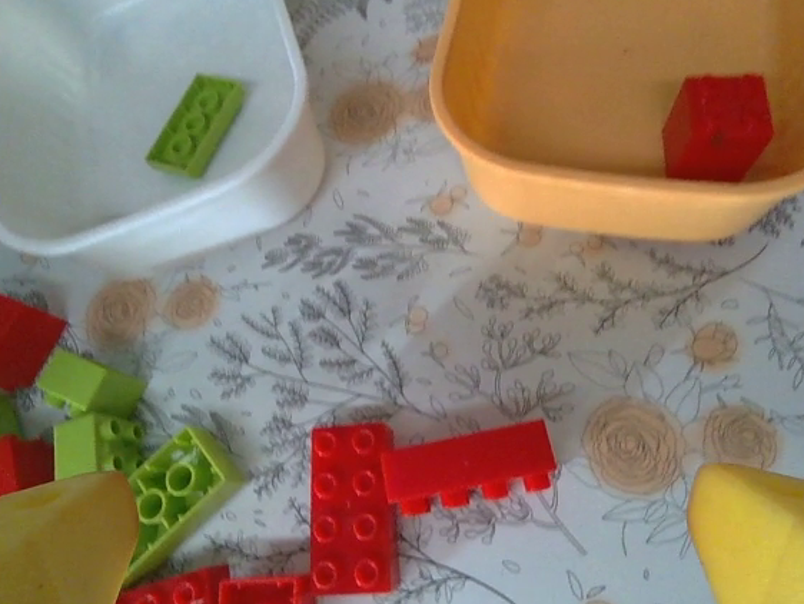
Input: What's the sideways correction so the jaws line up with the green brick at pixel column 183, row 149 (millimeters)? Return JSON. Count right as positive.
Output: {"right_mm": -126}
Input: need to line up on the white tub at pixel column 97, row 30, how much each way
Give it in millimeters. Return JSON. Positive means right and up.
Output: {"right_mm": -208, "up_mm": 69}
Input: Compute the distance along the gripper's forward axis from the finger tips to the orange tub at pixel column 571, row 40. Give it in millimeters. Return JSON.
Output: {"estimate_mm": 264}
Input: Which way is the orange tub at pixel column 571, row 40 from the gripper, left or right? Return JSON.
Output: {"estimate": "right"}
